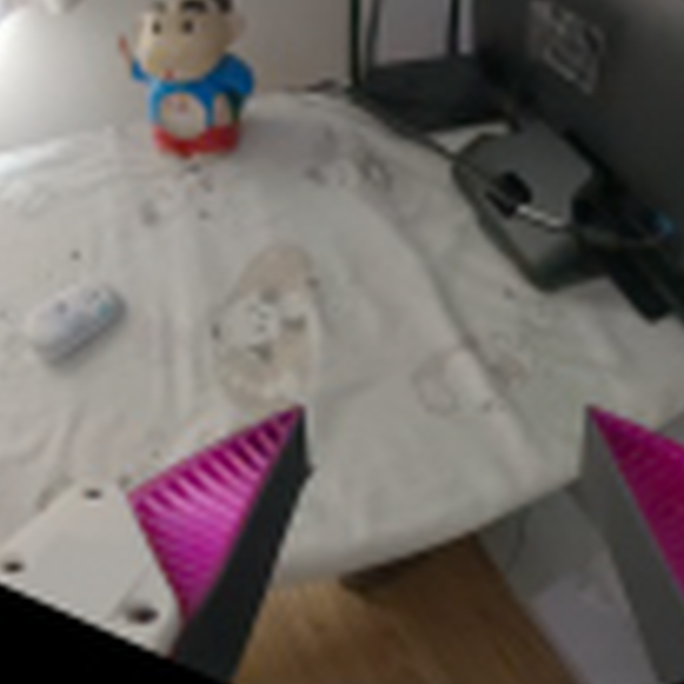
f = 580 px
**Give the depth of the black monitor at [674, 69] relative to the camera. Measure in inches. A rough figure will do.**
About 14 in.

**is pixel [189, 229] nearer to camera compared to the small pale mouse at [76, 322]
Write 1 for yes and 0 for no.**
0

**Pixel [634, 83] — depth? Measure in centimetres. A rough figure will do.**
About 41 cm.

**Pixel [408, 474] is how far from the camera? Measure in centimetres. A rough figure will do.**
About 46 cm.

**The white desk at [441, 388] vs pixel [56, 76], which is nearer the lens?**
The white desk at [441, 388].

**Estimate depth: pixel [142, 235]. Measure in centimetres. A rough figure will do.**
About 61 cm.

